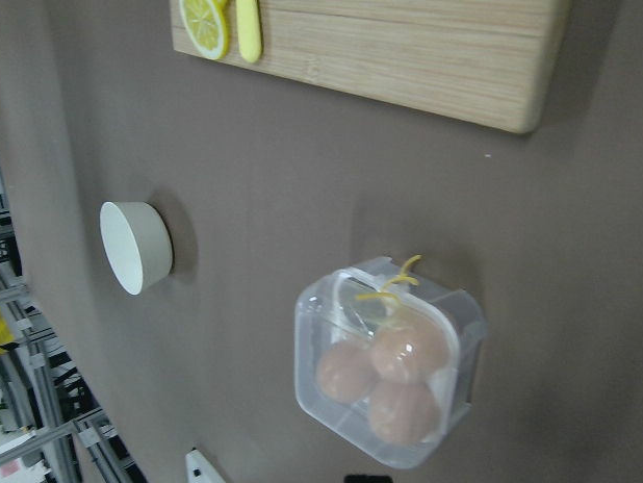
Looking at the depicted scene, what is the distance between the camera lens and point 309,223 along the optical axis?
0.379m

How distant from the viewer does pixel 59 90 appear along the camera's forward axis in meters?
0.759

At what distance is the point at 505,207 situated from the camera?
0.826ft

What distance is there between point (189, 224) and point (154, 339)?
29.1 cm

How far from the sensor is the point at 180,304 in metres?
0.626

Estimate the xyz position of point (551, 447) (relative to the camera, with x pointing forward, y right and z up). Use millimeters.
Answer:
(269, 130, -116)

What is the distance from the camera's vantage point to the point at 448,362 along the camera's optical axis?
26.3 centimetres

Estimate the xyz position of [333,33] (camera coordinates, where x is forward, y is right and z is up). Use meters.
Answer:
(0.285, 0.007, 0.123)

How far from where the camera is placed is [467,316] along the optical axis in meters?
0.275

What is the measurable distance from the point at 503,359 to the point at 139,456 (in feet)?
3.236

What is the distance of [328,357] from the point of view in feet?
1.045

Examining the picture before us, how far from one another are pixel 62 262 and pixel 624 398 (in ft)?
3.659

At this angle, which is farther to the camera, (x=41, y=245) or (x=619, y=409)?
(x=41, y=245)

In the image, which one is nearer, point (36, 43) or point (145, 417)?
point (36, 43)

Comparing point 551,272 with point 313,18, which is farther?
point 313,18

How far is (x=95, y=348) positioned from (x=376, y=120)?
3.238 ft

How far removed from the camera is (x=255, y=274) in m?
0.462

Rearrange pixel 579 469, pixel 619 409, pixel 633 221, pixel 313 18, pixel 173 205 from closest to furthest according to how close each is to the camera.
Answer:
pixel 633 221
pixel 619 409
pixel 579 469
pixel 313 18
pixel 173 205

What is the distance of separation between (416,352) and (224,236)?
0.928ft

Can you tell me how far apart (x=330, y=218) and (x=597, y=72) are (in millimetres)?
199

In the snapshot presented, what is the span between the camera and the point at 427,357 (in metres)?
0.258

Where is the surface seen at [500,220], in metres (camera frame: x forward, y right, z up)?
(0.255, 0.096, 0.011)

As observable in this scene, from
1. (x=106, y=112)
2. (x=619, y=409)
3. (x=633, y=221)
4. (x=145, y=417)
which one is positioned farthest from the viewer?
(x=145, y=417)
